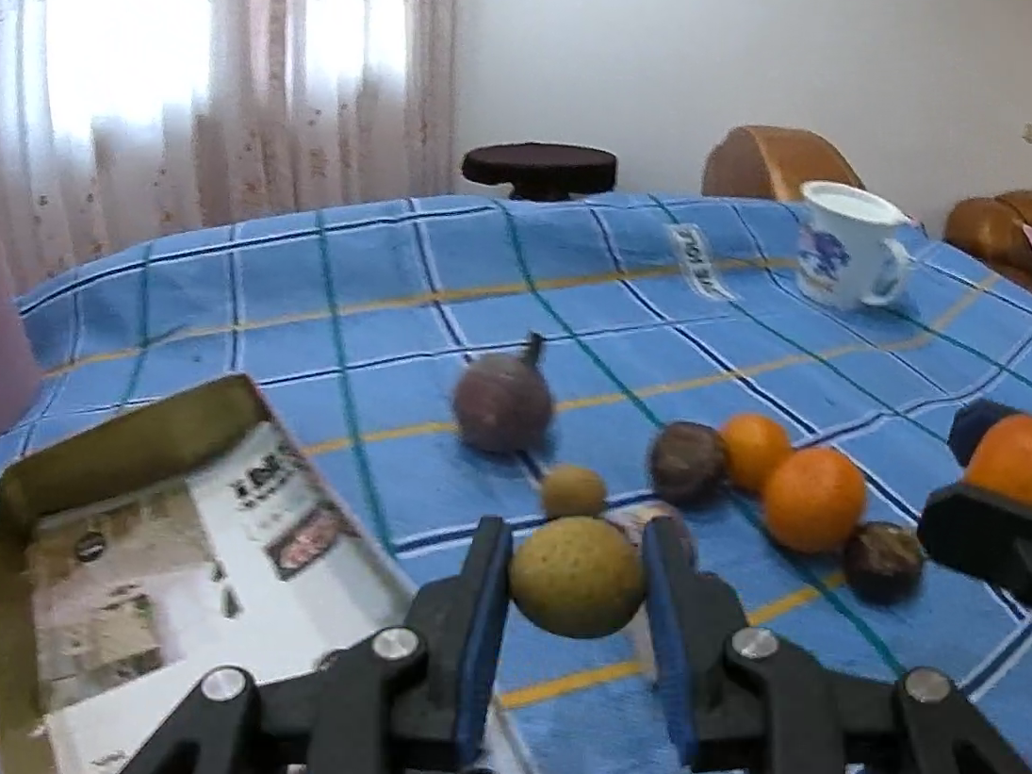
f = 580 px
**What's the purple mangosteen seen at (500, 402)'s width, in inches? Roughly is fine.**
2 in

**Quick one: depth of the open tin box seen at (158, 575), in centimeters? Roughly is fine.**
19 cm.

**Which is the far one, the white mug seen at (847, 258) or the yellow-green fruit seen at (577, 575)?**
The white mug sits farther back.

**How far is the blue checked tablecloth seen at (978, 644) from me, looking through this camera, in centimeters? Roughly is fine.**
Depth: 18 cm.

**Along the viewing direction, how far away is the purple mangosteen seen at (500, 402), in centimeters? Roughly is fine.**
26 cm or so.

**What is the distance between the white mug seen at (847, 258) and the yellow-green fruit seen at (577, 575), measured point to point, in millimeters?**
I get 449 mm.

